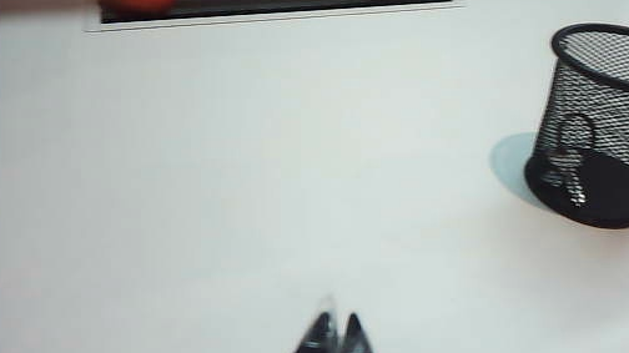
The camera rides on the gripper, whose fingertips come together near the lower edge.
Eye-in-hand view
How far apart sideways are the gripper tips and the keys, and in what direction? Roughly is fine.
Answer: Right: 12 centimetres
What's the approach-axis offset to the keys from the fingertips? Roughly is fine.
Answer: Approximately 22 centimetres
